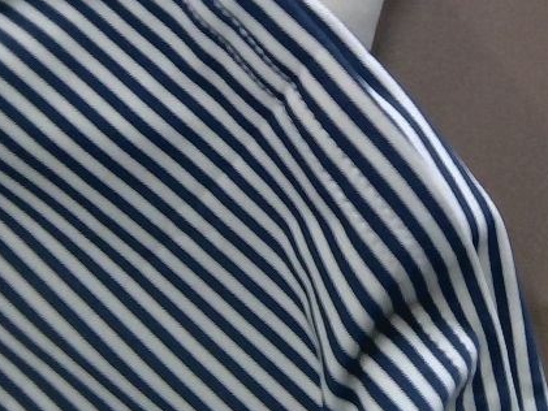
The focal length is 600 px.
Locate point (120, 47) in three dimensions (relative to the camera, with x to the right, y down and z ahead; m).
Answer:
(-0.036, -0.037, 0.145)

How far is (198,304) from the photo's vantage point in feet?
0.486

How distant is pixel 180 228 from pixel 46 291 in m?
0.036

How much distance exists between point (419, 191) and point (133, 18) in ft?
0.259

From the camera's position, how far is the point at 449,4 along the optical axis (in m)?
0.153

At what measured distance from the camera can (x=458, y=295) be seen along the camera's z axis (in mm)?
137

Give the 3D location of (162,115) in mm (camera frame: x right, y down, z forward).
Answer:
(-26, -21, 144)

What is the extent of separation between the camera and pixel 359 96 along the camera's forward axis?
133 millimetres

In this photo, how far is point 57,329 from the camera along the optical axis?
0.497 ft

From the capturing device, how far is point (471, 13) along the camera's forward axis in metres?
0.153

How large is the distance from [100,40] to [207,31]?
0.025 m

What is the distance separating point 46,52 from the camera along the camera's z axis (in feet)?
0.475

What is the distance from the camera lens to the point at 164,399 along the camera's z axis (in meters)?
0.149

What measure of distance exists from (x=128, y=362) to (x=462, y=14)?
12.1 cm

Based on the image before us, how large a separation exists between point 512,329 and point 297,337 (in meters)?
0.051

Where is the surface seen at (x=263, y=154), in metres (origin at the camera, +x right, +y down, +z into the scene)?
(-0.002, -0.012, 0.144)

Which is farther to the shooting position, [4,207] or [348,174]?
[4,207]

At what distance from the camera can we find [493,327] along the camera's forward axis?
13.8cm

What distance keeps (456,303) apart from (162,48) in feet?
0.300
